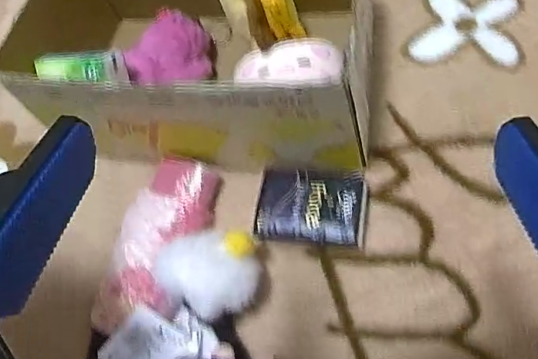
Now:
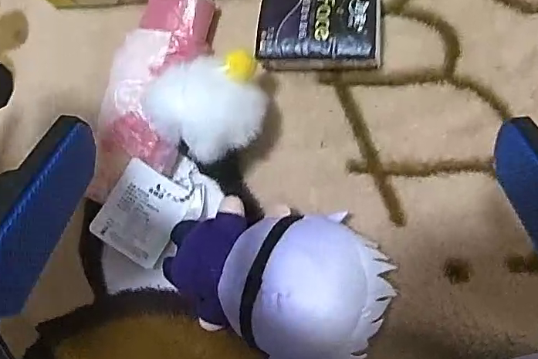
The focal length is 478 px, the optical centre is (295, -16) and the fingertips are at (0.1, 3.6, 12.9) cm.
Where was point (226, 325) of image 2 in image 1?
out of view
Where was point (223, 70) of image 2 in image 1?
[224, 249]
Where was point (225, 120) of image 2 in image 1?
[222, 290]
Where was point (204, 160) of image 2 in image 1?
[202, 316]
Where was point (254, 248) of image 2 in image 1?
out of view
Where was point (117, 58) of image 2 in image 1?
[128, 214]
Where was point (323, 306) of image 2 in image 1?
out of view
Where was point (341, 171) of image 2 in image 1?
[320, 332]
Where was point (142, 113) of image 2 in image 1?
[149, 268]
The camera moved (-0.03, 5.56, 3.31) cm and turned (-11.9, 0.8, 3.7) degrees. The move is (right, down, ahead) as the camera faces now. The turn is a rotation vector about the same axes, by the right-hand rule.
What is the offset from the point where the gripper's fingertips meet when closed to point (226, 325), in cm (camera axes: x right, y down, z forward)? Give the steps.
Match in image 1: out of view, so can't triangulate
Depth: about 18.4 cm
Right of the camera: about -3.3 cm
Down from the camera: about 16.3 cm
Offset = (right, down, depth) - fingertips = (-3.3, 16.3, 18.4) - (0.1, 3.6, 12.9) = (-3.4, 12.7, 5.5) cm
If I closed now, would that point be between the fingertips? no
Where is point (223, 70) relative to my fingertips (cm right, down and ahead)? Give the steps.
Match in image 1: (224, 249)
Lens distortion: too large to triangulate
Depth: about 22.6 cm
Right of the camera: about -3.5 cm
Down from the camera: about 4.2 cm
Offset = (right, down, depth) - fingertips = (-3.5, 4.2, 22.6) - (0.1, 3.6, 12.9) = (-3.6, 0.6, 9.7) cm
If I closed now, would that point be between the fingertips? no
